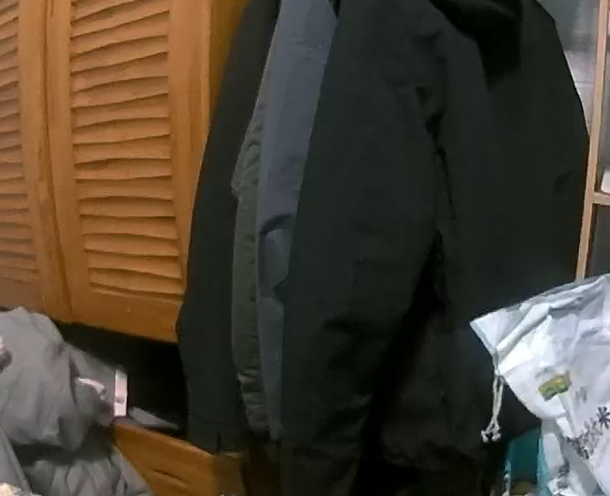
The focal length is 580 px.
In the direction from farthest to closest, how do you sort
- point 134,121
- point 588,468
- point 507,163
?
point 134,121, point 507,163, point 588,468

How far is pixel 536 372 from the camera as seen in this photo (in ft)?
1.835

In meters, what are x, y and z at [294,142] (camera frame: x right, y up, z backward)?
(-0.015, 0.125, -0.681)

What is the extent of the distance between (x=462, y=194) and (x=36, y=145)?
77.6 cm

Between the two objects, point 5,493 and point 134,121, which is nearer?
point 5,493

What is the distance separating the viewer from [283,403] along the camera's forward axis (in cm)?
70.7

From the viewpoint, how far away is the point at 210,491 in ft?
3.272

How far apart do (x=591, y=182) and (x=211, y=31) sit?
56.4cm

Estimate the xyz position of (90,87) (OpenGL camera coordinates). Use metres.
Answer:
(-0.369, 0.276, -0.900)

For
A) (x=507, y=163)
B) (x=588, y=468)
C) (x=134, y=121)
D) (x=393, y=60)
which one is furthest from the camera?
(x=134, y=121)

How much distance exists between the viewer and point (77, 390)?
97.2 cm

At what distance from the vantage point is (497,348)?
0.558 metres

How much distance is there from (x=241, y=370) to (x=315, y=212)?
246 millimetres

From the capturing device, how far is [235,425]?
2.593 ft

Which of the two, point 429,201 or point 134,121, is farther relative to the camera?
point 134,121

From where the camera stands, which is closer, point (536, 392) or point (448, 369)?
point (536, 392)

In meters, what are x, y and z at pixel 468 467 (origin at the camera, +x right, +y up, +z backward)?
(0.209, -0.287, -0.694)

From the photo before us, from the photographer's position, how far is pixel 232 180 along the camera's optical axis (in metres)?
0.740

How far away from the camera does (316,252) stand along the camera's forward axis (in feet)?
2.147

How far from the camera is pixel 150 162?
0.866 meters

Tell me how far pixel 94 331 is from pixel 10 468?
48.4 centimetres

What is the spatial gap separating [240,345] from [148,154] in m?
0.335

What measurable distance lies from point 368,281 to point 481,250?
137 mm
